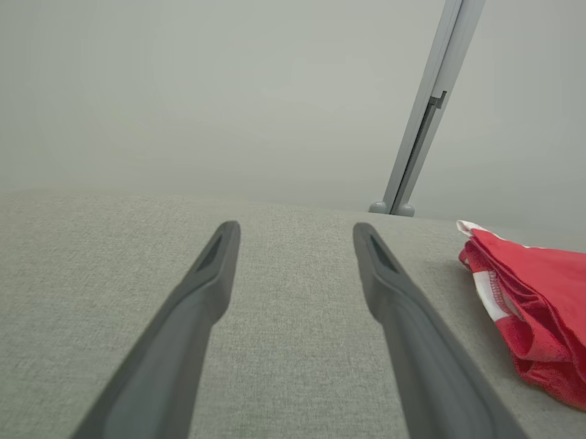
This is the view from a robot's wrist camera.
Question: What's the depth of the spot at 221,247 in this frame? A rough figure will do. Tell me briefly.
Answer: I'd estimate 91 mm.

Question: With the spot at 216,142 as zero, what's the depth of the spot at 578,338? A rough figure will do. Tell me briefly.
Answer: I'd say -466 mm.

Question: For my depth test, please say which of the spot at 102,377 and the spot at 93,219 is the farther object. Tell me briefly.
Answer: The spot at 93,219 is further.

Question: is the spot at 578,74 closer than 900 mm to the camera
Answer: Yes.

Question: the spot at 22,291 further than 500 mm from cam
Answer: No.

